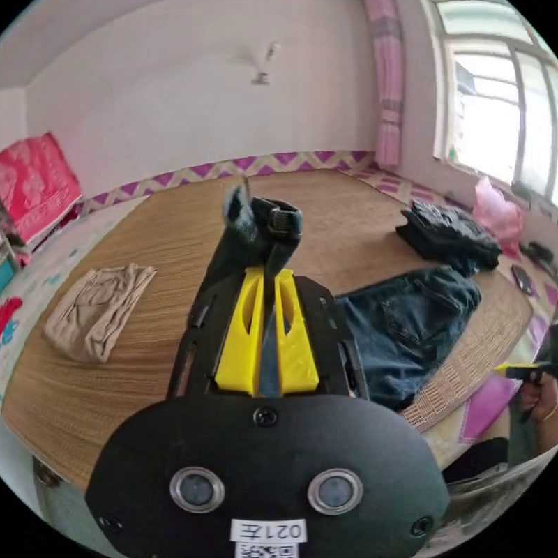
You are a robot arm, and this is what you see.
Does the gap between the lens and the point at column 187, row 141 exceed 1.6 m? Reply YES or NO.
YES.
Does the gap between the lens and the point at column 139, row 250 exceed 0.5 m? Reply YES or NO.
YES.
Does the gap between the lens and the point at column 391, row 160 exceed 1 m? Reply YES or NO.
YES.
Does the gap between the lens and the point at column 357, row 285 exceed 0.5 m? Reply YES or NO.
YES.
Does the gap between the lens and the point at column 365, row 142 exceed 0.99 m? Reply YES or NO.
YES.
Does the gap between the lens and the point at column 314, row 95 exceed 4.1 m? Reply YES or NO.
NO.
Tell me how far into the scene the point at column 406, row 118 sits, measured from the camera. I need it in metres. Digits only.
1.83
